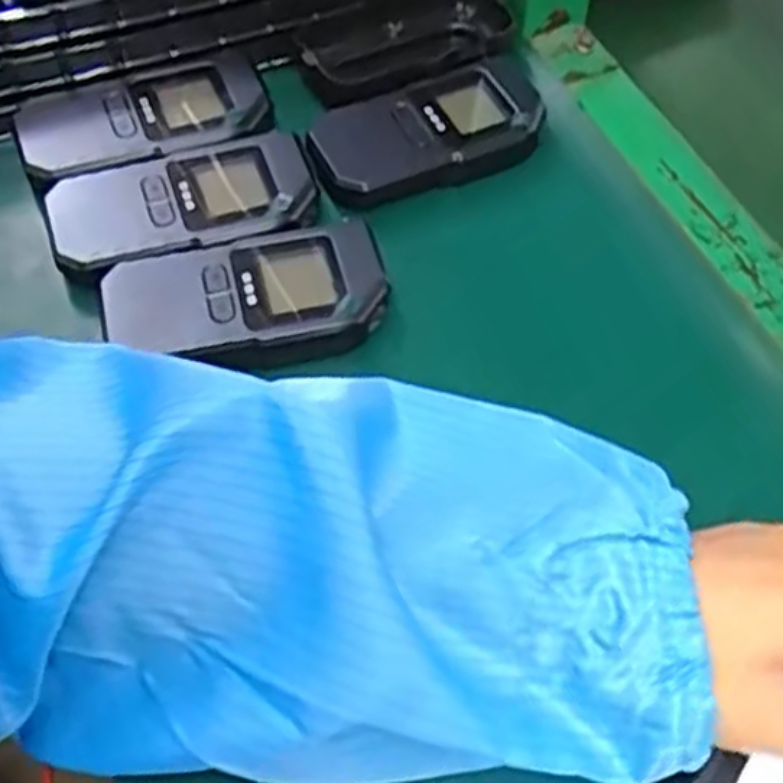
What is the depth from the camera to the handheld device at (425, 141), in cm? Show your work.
Edges: (316, 174), (541, 99)
Actual size across the line of sight ≈ 11.6 cm
Size in the image = sqrt((541 - 316)^2 + (174 - 99)^2) = 237 px
Focal length ≈ 950 px
Depth = focal length * actual size / size in the image = 950 * 11.6 / 237 = 46.5 cm
